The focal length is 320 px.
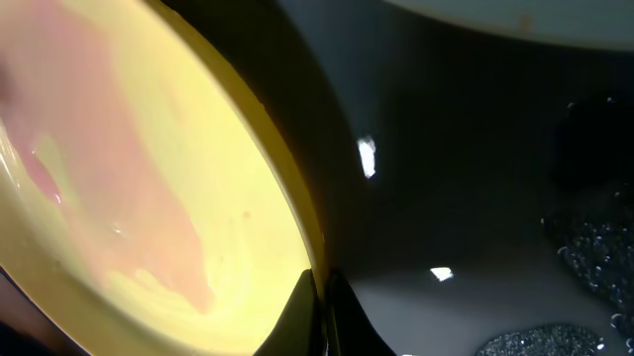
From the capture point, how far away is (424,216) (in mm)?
83

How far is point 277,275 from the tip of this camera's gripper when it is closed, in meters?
0.01

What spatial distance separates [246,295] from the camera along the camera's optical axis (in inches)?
4.48

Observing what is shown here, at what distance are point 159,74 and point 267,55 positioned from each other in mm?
35

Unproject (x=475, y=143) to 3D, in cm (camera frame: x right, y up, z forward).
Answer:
(3.6, 0.7, 7.1)

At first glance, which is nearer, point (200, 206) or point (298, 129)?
point (298, 129)

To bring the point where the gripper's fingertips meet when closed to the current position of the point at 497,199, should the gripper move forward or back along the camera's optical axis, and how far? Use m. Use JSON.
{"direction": "back", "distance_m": 0.021}

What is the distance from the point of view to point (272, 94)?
80 mm

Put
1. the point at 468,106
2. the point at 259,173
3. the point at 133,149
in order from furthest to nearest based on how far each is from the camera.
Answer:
the point at 133,149 → the point at 259,173 → the point at 468,106

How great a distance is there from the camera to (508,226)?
0.07 m

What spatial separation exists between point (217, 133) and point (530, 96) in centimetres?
7.5

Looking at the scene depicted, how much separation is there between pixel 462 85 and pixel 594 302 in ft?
0.20

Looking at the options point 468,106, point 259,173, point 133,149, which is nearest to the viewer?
point 468,106

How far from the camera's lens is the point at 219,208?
102 millimetres

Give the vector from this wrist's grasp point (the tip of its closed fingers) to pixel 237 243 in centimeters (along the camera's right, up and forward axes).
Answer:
(-2.5, 1.3, 1.1)

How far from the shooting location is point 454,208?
7.9 centimetres

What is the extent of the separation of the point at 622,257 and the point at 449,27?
0.201 feet

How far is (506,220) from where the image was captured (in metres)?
0.07

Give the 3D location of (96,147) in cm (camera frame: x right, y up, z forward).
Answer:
(-8.0, 1.1, 11.8)

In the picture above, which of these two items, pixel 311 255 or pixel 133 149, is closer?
pixel 311 255

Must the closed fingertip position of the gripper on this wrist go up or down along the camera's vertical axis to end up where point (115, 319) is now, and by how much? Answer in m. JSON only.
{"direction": "down", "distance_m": 0.034}

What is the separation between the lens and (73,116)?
116 mm

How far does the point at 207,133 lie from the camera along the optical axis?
91 millimetres

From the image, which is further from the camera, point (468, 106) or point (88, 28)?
point (88, 28)

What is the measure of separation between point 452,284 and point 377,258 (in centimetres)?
2.1

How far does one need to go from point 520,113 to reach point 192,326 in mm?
139

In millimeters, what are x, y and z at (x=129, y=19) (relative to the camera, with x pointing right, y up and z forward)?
(-51, 43, 87)
